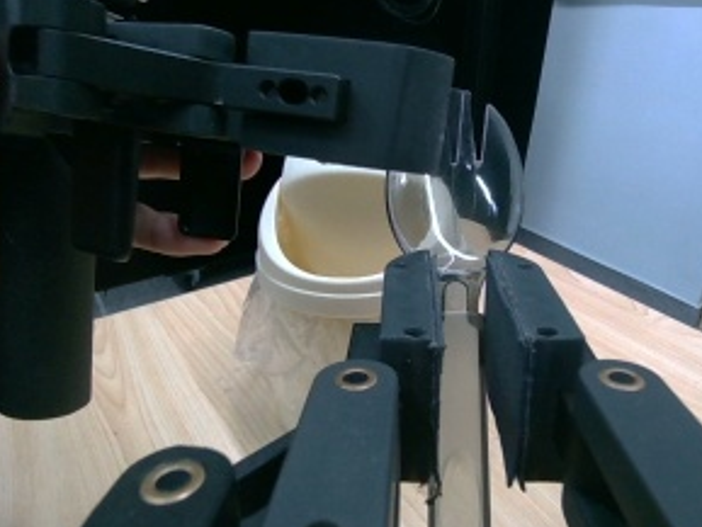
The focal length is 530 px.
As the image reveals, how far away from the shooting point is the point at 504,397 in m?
0.082

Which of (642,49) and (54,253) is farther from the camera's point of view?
(642,49)

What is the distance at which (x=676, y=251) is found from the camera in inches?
57.35

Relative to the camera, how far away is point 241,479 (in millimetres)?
65

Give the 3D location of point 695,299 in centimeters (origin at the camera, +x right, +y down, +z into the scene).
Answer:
(101.8, 10.8, 144.5)

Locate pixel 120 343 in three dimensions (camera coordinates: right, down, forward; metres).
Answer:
(-0.203, 0.071, 0.497)

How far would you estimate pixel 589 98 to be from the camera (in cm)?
158.7

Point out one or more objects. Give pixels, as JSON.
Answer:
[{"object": "clear plastic spork", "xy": [460, 200]}]

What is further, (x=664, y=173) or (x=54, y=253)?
(x=664, y=173)

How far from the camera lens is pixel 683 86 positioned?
1.324 m

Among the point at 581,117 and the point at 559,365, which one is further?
the point at 581,117

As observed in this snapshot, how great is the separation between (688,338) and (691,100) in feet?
3.791

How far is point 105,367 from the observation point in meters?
0.468

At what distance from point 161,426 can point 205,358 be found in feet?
0.261

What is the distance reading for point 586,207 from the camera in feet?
5.562

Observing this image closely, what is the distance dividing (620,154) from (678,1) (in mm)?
437

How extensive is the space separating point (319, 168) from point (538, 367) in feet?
0.842

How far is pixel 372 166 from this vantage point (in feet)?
0.355
